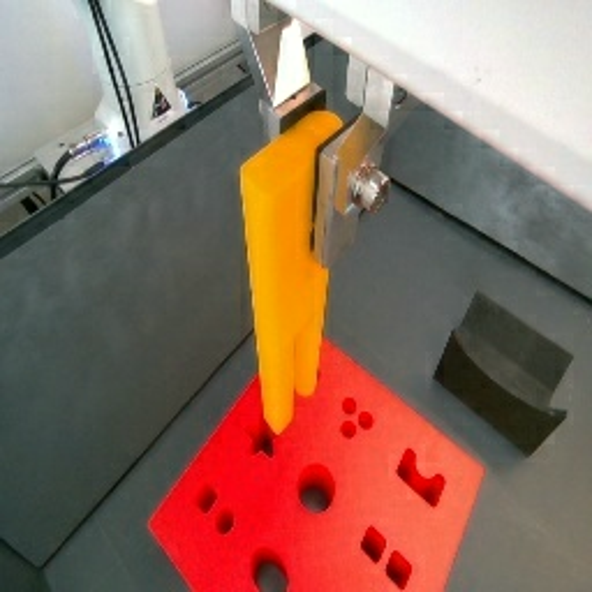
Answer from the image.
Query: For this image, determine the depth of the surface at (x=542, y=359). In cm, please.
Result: About 44.1 cm from the camera.
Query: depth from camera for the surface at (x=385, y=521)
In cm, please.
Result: Roughly 32.9 cm.
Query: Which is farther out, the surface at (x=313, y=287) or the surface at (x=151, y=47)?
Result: My answer is the surface at (x=151, y=47).
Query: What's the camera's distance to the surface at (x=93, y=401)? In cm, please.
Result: 38.5 cm.
